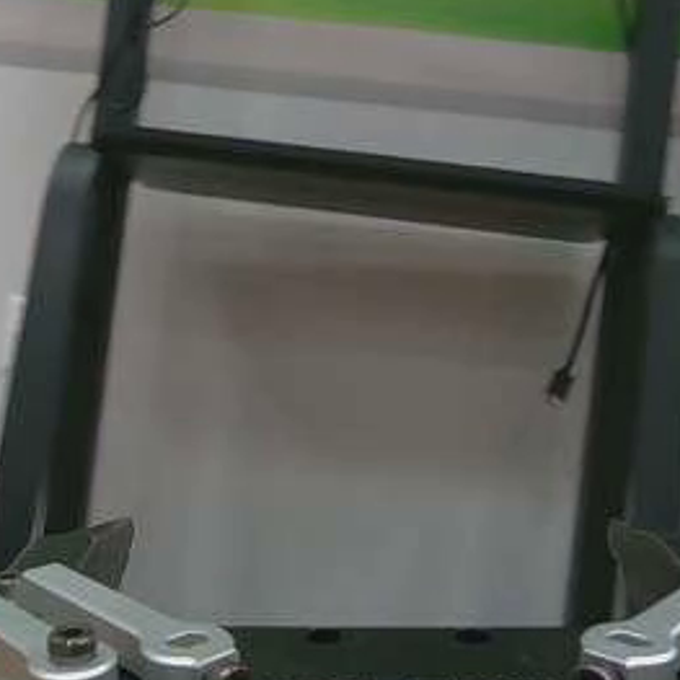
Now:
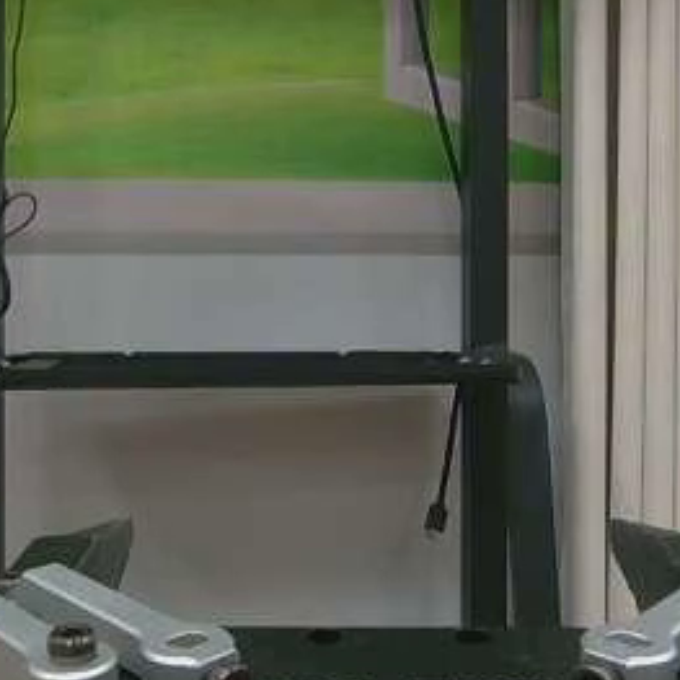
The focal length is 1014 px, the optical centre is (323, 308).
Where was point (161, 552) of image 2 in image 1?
[268, 402]
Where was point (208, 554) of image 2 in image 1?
[315, 412]
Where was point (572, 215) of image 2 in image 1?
out of view
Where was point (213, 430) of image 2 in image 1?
[337, 283]
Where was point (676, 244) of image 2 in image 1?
out of view
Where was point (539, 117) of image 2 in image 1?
out of view
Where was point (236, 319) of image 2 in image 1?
hidden
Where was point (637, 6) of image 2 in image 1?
out of view
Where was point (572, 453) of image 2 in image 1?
out of view
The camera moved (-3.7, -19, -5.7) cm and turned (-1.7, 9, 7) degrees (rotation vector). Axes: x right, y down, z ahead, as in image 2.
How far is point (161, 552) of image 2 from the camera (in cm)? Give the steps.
Same point in image 1: (268, 402)
Lens distortion: small
Without the rotation = (268, 402) rotated by (1.7, -9, -7) degrees = (117, 389)
Parallax in y = 389 - 552 = -163 px
Pixels from centre = 389 - 308 = 81 px
Depth = (focal length * move down - pixels from centre * move ahead) / parallax = (1014 * (-19) - 81 * (-5.7)) / (-163) = (-19266 - (-461.7)) / (-163) = -18804.3 / (-163) = 115.4 cm
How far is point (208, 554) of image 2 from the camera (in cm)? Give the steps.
Same point in image 1: (315, 412)
Lens distortion: small
Without the rotation = (315, 412) rotated by (1.7, -9, -7) degrees = (166, 393)
Parallax in y = 393 - 554 = -161 px
Pixels from centre = 393 - 308 = 85 px
Depth = (focal length * move down - pixels from centre * move ahead) / parallax = (1014 * (-19) - 85 * (-5.7)) / (-161) = (-19266 - (-484.5)) / (-161) = -18781.5 / (-161) = 116.7 cm
